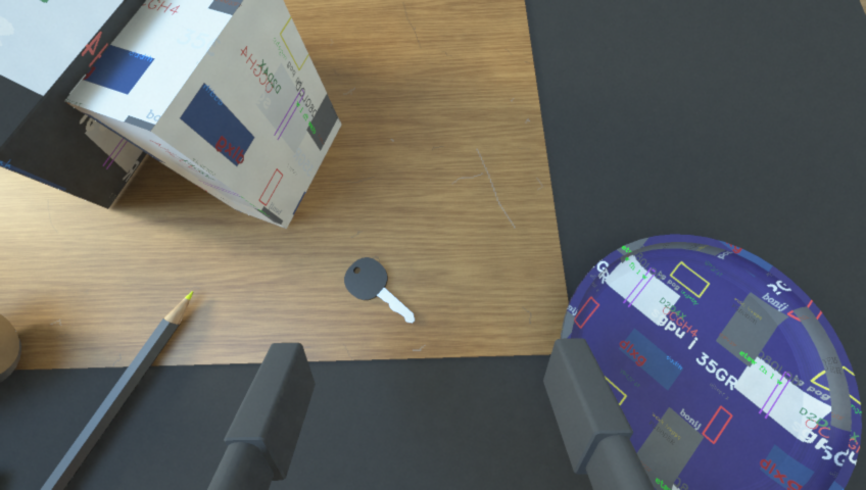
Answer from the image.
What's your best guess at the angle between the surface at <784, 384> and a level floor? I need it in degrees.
~0°.

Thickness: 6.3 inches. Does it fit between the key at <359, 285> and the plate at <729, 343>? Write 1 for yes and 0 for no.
0

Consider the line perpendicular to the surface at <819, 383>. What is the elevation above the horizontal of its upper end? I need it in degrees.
~55°.

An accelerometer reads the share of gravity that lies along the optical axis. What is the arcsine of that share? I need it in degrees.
~73°.

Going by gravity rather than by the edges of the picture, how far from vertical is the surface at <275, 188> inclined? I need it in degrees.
~0°.

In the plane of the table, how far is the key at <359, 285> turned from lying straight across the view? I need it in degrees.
~41°.

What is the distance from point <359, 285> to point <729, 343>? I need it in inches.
~7.7 inches.

